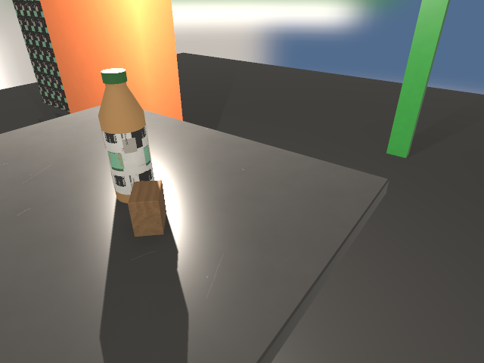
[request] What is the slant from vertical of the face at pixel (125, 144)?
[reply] Approx. 0 deg.
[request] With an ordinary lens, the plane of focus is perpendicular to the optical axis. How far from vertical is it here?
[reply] Approx. 30 deg.
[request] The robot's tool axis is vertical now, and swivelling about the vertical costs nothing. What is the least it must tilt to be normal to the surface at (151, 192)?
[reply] Approx. 0 deg.
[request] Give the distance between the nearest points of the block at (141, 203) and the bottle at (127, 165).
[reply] Approx. 29 millimetres.
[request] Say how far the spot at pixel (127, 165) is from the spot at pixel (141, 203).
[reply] Approx. 84 millimetres.
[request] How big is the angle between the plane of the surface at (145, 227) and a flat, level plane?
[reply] Approx. 90 deg.
